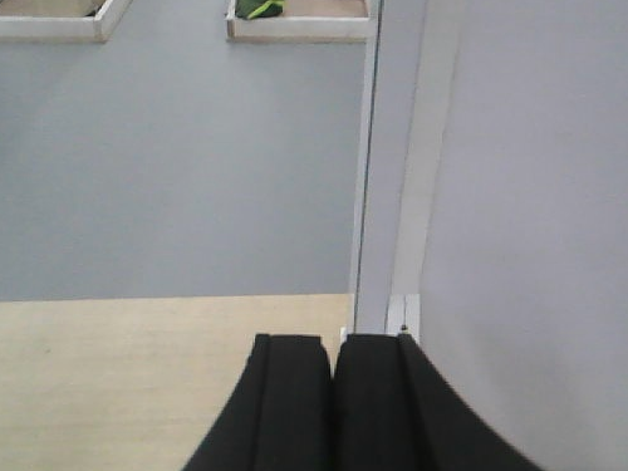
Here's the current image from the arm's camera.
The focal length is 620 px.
distance camera point column 454, row 410
3.5 inches.

distance camera the handle-less panel at column 403, row 121
19.8 inches.

distance camera point column 559, row 454
31.4 inches.

distance camera point column 544, row 421
29.9 inches.

distance camera point column 162, row 333
53.7 inches.

